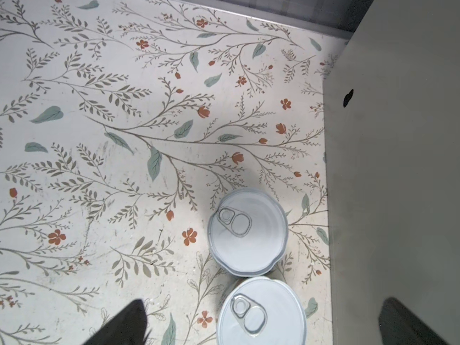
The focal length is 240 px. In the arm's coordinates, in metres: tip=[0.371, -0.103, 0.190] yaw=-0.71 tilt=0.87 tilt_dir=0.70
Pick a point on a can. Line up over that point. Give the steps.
Can: pixel (261, 330)
Spot straight below the gripper: (235, 297)
Error right in the picture ≈ 0.022 m
Error up in the picture ≈ -0.023 m
Picture right, in the arm's axes = (cos(yaw), sin(yaw)) = (cos(-0.71), sin(-0.71)) = (0.758, -0.652)
Picture up, in the arm's axes = (-sin(yaw), cos(yaw)) = (0.652, 0.758)
Move = error right · picture right + error up · picture up = 0.022 · (0.758, -0.652) + (-0.023) · (0.652, 0.758) = (0.002, -0.032) m
Target = tip + move = (0.371, -0.103) + (0.002, -0.032) = (0.373, -0.135) m
Distance to move = √(0.002² + (-0.032)²) = 0.032 m
Lined up before the move (within 0.02 m)? 0.032 ≥ 0.02, so no
